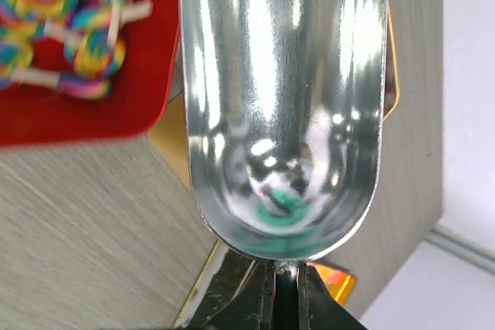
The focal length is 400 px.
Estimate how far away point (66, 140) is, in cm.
17.8
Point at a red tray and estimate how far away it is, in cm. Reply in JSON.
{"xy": [21, 114], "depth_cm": 18.1}
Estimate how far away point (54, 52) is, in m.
0.195
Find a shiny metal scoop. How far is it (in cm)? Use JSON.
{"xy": [285, 52], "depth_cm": 11.2}
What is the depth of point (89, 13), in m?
0.183
